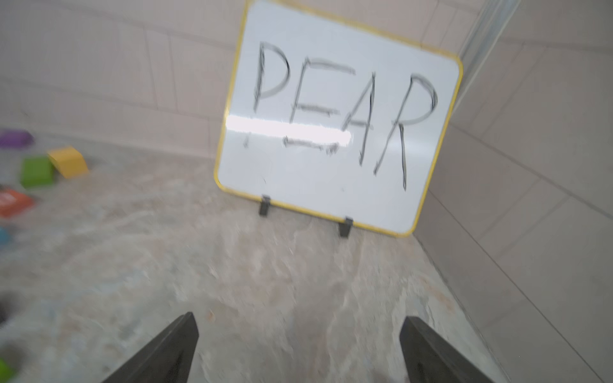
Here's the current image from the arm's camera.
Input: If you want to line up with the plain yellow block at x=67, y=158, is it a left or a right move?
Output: The plain yellow block at x=67, y=158 lies to the gripper's left.
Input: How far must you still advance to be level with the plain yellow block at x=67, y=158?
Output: The approach depth from the fingertips to the plain yellow block at x=67, y=158 is about 255 mm.
